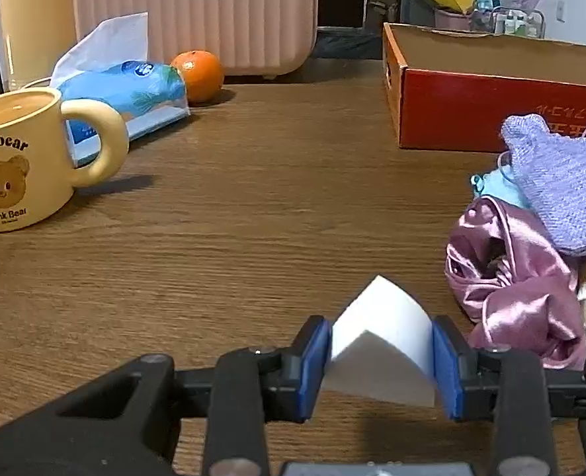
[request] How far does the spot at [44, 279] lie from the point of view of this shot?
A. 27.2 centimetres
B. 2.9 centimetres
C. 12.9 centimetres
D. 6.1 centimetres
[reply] A
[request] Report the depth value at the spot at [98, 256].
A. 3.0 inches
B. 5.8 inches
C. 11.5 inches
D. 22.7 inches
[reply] C
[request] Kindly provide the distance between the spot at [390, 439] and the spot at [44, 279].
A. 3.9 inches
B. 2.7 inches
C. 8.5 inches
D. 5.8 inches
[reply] C
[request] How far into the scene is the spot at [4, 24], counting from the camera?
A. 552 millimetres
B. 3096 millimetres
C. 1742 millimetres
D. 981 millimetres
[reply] A
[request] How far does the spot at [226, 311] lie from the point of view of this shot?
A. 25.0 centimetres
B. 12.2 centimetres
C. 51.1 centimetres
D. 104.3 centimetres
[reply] A
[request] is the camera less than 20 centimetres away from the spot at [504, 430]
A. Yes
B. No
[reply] A
